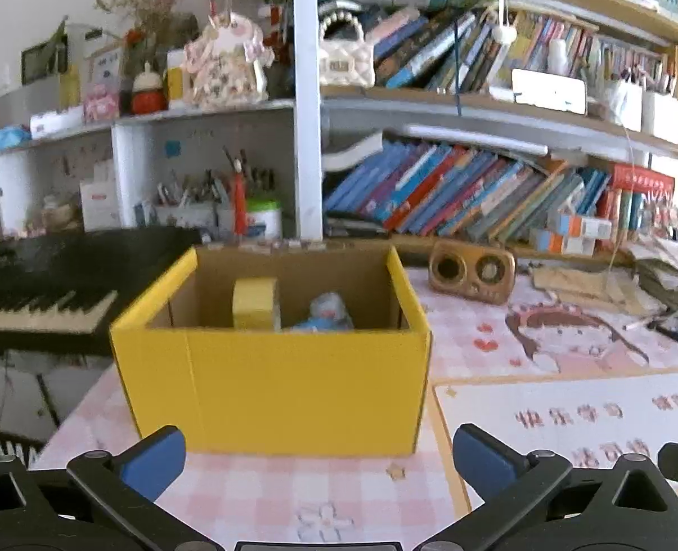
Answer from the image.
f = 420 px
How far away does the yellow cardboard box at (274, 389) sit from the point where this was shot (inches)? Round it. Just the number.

12

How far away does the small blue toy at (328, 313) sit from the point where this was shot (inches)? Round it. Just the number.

18

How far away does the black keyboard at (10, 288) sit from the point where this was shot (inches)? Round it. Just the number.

24

